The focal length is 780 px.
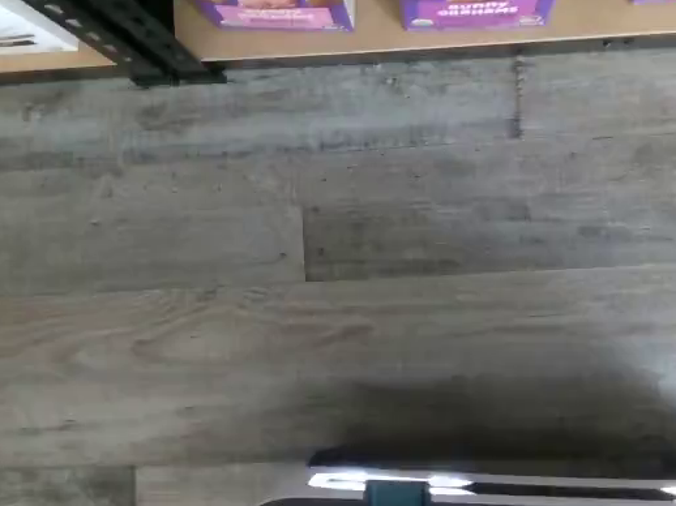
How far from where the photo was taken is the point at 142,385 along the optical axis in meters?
0.884

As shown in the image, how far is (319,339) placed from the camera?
85.9 cm

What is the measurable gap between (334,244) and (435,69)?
0.719ft

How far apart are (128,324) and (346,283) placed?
0.823 ft

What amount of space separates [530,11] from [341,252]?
1.020 ft

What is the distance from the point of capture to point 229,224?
0.881m

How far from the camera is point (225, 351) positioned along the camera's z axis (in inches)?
34.39

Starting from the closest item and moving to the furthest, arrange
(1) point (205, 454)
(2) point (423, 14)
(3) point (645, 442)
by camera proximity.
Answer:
(2) point (423, 14), (3) point (645, 442), (1) point (205, 454)

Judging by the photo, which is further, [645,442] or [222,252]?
[222,252]

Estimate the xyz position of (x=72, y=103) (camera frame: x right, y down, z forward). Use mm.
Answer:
(-303, -170, 916)

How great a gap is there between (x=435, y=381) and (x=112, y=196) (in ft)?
1.367

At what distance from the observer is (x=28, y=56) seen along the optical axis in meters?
0.845

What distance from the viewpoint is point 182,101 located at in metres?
0.898

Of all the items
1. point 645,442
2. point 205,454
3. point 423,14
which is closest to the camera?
point 423,14

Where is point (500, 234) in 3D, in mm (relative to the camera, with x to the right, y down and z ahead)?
(174, -20, 837)

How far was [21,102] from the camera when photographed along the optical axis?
0.925 metres

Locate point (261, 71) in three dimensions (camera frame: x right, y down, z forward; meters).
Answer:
(-0.085, -0.203, 0.888)

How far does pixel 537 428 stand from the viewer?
2.688 feet

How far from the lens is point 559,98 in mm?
838

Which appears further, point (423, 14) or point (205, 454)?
point (205, 454)

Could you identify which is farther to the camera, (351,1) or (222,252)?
(222,252)

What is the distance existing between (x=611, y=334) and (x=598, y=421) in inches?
3.61

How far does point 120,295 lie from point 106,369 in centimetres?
8.5
